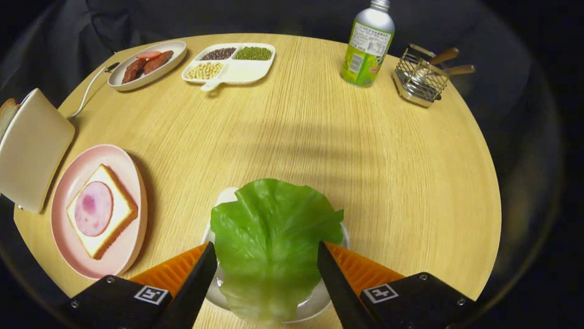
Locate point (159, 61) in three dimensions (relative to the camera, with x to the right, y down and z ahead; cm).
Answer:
(-28.8, -27.0, 32.3)

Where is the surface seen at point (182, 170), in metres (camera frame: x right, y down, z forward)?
(-0.133, 0.009, 0.221)

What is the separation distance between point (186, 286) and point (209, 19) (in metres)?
0.795

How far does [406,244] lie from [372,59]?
297 mm

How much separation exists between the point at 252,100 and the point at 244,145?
0.090 metres

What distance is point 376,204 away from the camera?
0.215m

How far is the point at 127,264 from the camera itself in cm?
12.6

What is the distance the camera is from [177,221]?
190 millimetres

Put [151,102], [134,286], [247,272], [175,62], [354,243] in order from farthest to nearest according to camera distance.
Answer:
[175,62] > [151,102] > [354,243] > [247,272] > [134,286]

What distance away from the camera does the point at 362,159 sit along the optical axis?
0.794 ft

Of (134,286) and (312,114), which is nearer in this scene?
(134,286)

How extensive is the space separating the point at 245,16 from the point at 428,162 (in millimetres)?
662

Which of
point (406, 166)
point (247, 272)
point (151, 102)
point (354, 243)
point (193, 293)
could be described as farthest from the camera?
point (151, 102)

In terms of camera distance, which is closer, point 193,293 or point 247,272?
point 193,293

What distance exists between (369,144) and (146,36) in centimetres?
106.3

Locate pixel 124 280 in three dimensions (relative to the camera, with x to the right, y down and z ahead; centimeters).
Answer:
(-7.9, 6.7, 5.6)

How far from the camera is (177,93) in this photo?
0.948 feet

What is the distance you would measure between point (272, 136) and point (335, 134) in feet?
0.270

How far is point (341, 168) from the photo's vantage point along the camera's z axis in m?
0.234

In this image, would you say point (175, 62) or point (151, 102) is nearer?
point (151, 102)

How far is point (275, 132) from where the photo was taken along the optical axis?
0.830 feet

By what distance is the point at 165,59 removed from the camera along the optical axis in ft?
1.106

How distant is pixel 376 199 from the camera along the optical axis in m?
0.218
